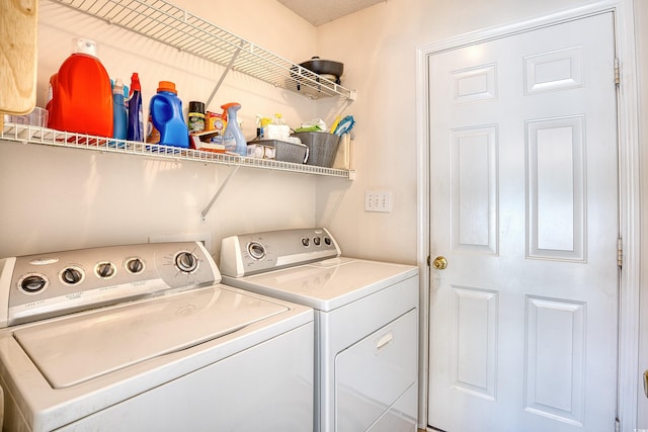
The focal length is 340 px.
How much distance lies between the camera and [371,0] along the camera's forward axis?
2016 mm

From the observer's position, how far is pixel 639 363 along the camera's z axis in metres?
1.40

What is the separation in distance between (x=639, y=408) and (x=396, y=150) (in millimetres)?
1596

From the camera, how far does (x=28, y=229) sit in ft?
3.74

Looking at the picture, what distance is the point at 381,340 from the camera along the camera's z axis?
4.76 feet

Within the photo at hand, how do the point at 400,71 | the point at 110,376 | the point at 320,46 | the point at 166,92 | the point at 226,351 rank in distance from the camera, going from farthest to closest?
1. the point at 320,46
2. the point at 400,71
3. the point at 166,92
4. the point at 226,351
5. the point at 110,376

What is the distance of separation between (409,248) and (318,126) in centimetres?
87

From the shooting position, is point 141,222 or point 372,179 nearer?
point 141,222

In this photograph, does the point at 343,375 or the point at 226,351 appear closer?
the point at 226,351

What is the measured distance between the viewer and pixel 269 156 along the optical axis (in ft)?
5.24

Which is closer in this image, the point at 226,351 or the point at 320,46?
the point at 226,351

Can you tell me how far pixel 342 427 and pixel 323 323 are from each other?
0.41 metres

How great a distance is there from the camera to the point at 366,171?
6.93 feet

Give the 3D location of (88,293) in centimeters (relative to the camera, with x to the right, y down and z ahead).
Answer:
(-74, 24, 105)

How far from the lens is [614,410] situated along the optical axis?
1.46 metres

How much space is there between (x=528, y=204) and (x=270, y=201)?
1.35 metres

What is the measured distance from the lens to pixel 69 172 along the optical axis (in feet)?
4.00

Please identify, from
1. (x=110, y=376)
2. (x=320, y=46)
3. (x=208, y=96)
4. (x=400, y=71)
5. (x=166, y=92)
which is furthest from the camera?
(x=320, y=46)

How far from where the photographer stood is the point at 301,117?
2238 millimetres

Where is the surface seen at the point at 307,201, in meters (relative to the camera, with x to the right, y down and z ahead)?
(-0.11, -0.10, 2.27)

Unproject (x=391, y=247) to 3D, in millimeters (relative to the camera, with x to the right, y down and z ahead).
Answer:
(403, 188, 2018)

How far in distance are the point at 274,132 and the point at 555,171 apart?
1.34 meters

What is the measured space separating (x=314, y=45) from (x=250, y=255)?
5.26 feet
